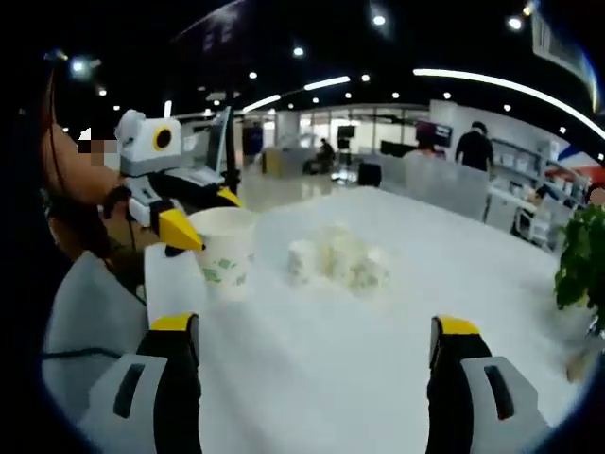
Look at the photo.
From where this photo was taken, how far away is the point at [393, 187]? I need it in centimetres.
209 centimetres
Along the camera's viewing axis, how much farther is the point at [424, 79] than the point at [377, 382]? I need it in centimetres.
273 centimetres
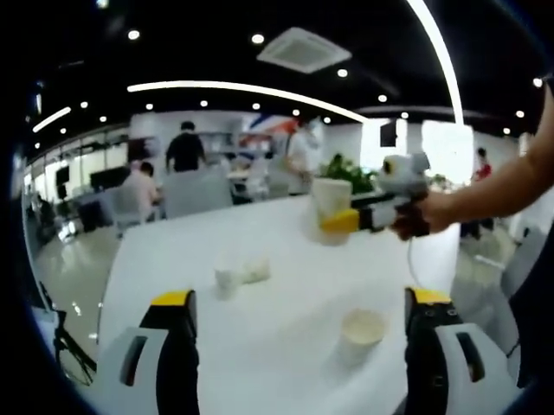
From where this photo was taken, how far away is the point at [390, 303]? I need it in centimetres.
38 centimetres
